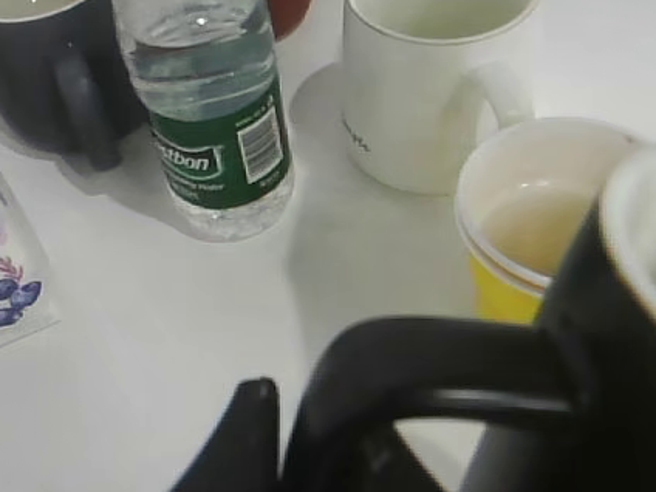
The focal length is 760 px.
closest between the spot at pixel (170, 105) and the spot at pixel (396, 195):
the spot at pixel (170, 105)
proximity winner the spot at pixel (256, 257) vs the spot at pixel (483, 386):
the spot at pixel (483, 386)
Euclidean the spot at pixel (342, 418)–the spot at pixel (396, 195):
0.279 meters
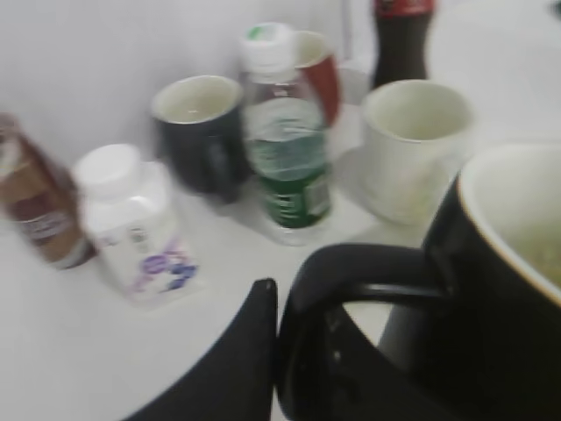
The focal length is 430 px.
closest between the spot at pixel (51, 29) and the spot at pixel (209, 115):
the spot at pixel (51, 29)
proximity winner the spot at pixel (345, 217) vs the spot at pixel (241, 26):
the spot at pixel (345, 217)
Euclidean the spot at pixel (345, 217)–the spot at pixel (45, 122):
0.278 meters
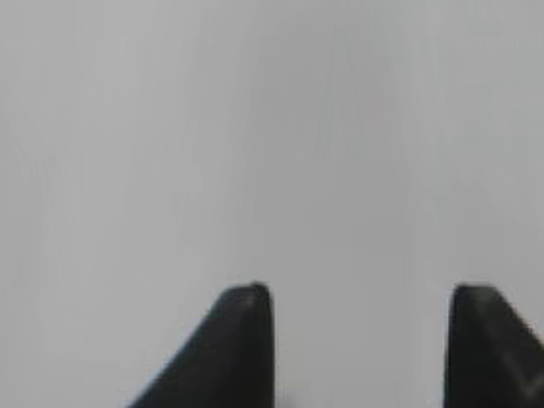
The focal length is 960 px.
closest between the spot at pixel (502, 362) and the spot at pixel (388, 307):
the spot at pixel (502, 362)
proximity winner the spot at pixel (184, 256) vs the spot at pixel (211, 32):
the spot at pixel (184, 256)
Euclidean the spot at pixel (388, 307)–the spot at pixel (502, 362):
0.217 meters
